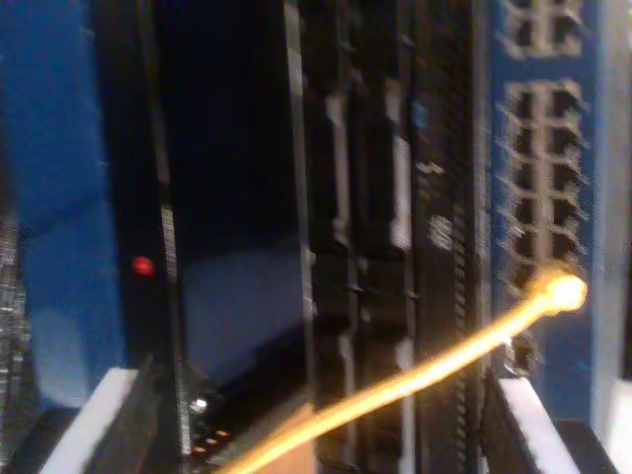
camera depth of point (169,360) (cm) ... 35.7
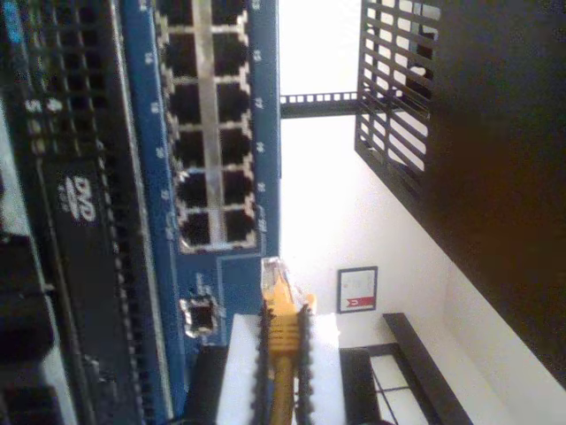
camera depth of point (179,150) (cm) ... 16.8
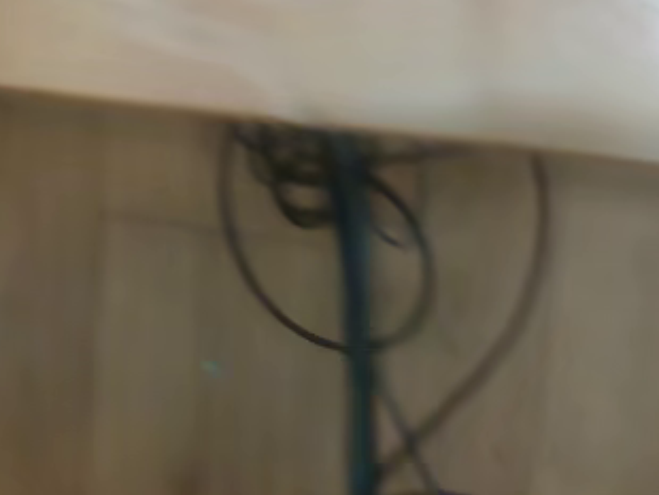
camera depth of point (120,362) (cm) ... 105.7
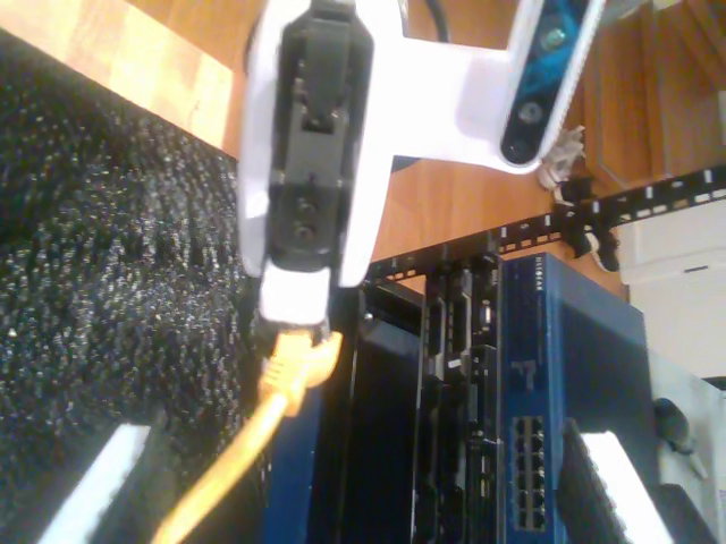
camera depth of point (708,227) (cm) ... 269.2
